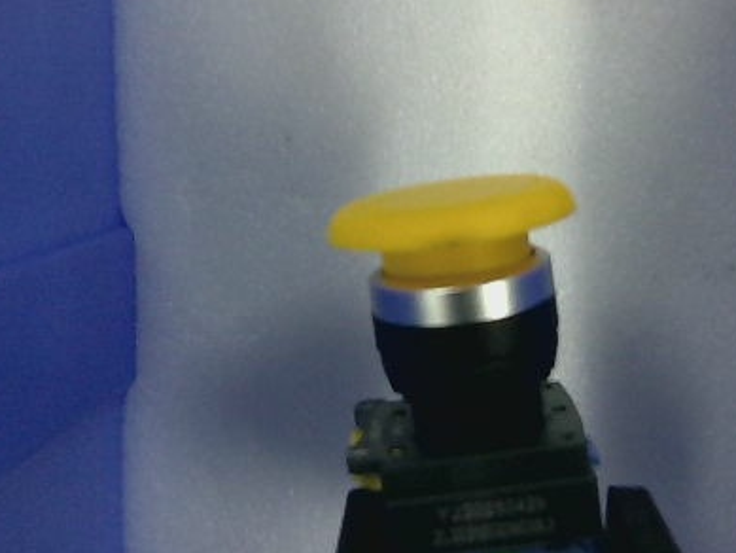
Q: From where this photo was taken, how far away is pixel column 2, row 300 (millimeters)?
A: about 149 mm
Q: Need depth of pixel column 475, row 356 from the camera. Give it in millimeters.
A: about 136 mm
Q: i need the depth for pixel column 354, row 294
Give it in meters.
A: about 0.199 m
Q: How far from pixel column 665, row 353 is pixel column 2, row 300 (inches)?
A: about 5.3 in
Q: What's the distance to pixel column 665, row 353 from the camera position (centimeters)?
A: about 19.5 cm
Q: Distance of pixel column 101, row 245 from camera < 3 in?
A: no
